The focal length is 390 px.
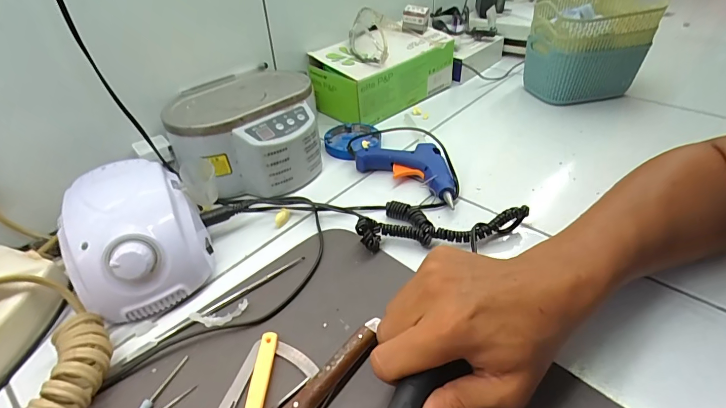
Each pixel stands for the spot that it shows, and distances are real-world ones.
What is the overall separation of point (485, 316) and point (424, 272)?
5.0cm

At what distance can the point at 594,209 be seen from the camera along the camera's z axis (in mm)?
331

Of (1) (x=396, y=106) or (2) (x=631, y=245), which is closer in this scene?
(2) (x=631, y=245)

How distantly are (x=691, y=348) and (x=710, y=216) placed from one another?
10.9 centimetres

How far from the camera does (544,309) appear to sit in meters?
0.242

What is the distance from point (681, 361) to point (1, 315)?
50.6 centimetres

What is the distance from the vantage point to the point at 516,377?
0.745 ft

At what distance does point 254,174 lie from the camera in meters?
0.433

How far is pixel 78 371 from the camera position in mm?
260

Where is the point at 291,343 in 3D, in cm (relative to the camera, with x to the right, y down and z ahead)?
(-5.5, 10.9, 30.2)

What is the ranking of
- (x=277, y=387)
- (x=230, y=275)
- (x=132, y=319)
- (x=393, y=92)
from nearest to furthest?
(x=277, y=387) → (x=132, y=319) → (x=230, y=275) → (x=393, y=92)

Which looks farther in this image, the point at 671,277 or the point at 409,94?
the point at 409,94

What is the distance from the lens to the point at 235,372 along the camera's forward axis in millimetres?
286

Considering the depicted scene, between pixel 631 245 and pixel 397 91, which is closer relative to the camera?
pixel 631 245

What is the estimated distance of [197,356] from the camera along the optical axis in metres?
0.296

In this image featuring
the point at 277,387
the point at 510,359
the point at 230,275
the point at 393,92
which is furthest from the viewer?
the point at 393,92

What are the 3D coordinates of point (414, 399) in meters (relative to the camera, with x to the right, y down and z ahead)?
(0.030, 0.113, 0.225)

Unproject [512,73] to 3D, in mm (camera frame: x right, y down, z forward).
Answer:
(285, -248, 738)

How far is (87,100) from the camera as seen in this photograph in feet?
1.301

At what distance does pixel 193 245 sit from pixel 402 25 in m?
0.513

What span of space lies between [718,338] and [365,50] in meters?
0.517

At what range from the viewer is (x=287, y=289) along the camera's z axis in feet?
1.123

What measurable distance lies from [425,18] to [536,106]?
23.4 centimetres
